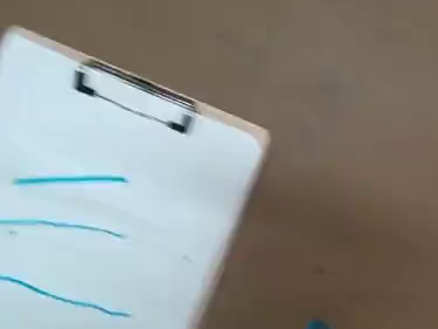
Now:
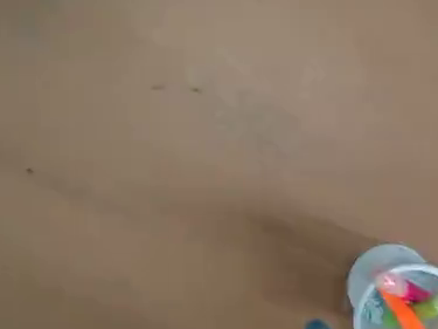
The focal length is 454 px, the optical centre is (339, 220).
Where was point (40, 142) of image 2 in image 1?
[329, 244]
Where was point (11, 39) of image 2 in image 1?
[304, 150]
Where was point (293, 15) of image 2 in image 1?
out of view
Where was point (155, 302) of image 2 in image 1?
out of view
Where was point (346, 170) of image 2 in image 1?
out of view
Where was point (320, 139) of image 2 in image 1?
out of view
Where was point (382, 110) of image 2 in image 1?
out of view
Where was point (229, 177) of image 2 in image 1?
out of view
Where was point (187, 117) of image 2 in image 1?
out of view
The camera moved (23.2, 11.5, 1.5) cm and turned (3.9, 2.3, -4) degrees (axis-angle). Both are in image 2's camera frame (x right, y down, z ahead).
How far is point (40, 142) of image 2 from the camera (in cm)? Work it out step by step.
In image 1: (329, 244)
Lens distortion: too large to triangulate
Estimated depth ~ 38.8 cm
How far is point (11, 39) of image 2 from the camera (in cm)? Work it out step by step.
In image 1: (304, 150)
Lens distortion: too large to triangulate
Estimated depth ~ 37.4 cm
